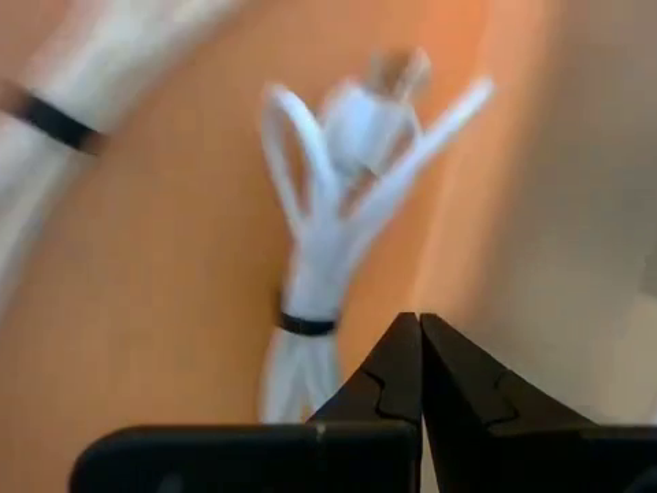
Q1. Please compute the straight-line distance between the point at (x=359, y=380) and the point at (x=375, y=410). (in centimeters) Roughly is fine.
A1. About 1 centimeter.

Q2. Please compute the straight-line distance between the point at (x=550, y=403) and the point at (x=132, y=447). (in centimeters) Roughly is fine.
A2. About 5 centimeters.

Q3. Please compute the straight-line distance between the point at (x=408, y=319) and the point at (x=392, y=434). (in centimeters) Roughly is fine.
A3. About 7 centimeters.

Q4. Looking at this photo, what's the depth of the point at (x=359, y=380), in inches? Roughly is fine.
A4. About 3 inches.

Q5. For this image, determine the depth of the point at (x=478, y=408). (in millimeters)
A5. About 61 millimeters.

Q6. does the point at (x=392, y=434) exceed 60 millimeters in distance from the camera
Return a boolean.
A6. False

